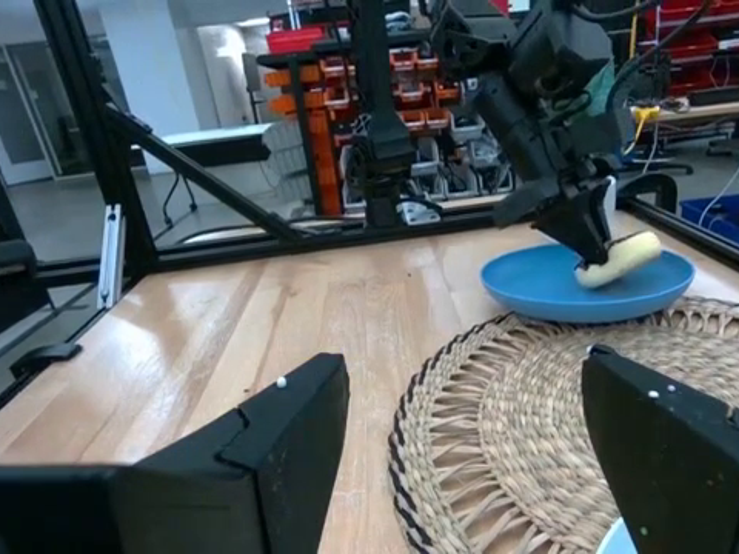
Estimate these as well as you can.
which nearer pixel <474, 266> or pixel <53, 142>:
pixel <474, 266>
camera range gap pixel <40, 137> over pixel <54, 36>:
395.1 cm
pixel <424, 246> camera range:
70.7 cm
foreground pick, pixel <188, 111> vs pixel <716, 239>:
pixel <716, 239>
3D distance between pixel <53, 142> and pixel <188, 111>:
116.1 cm
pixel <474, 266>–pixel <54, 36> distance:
58.5 cm
